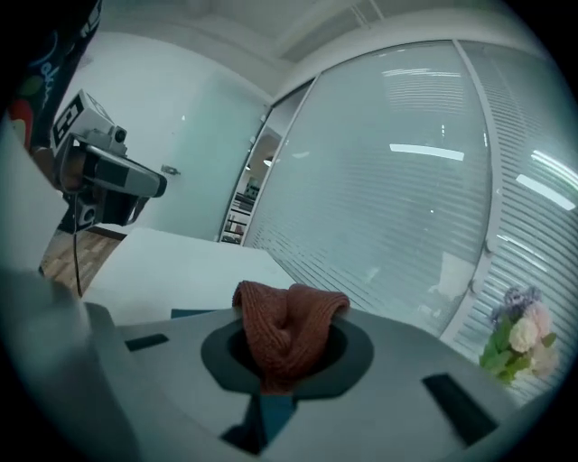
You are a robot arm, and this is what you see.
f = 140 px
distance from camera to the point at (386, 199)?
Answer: Approximately 35.9 cm
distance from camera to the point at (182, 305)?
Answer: Approximately 21.8 cm
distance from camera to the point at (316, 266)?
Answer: Approximately 51.1 cm
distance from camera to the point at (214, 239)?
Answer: Approximately 176.7 cm
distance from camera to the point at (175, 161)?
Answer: Approximately 118.0 cm
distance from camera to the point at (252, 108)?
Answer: Approximately 137.4 cm
